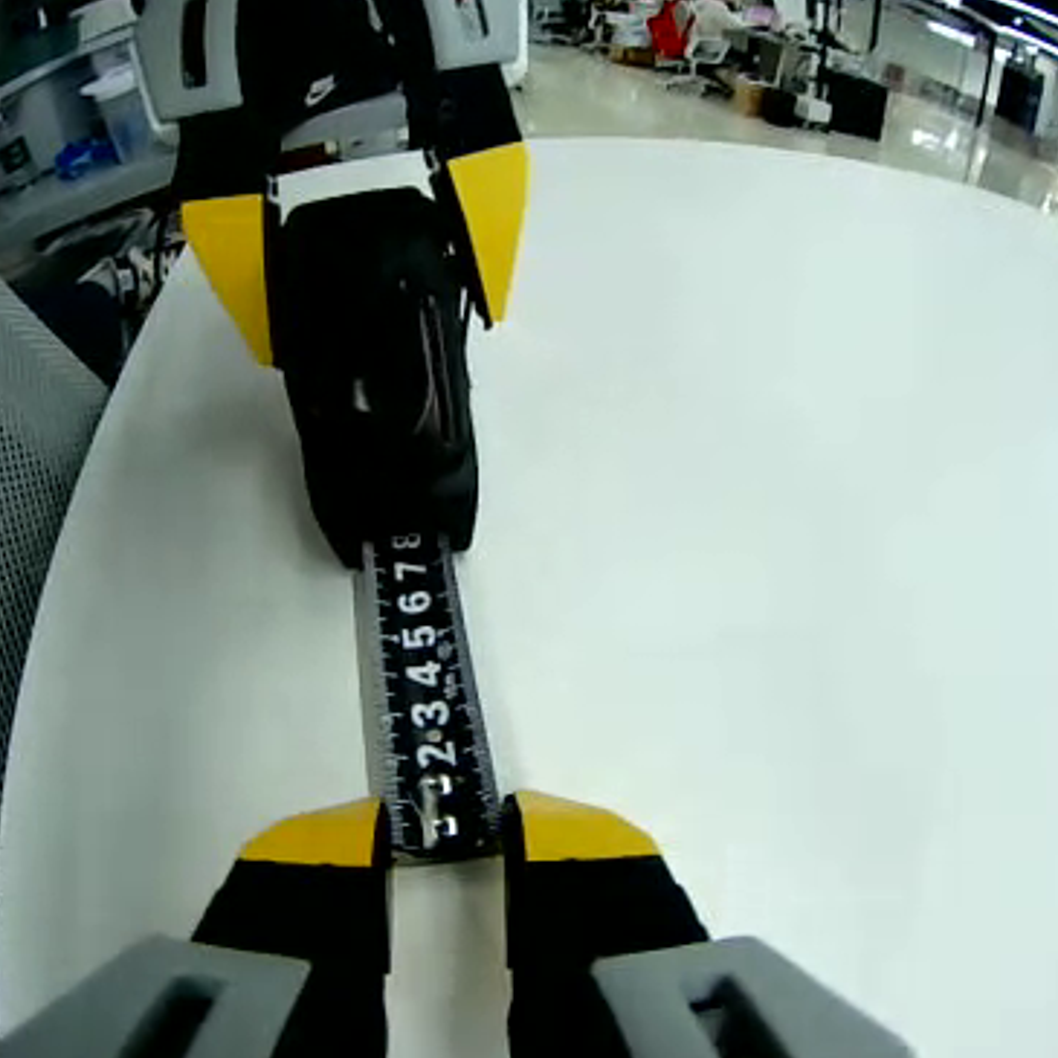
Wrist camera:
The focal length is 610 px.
Estimate the distance from the camera to the tape measure. No need to be exact. Reply in plain English. Answer: Estimated at 11 cm.
How much is the width of the tape measure? No need to be exact. Reply in plain English. Answer: Around 2 cm, I'd say.
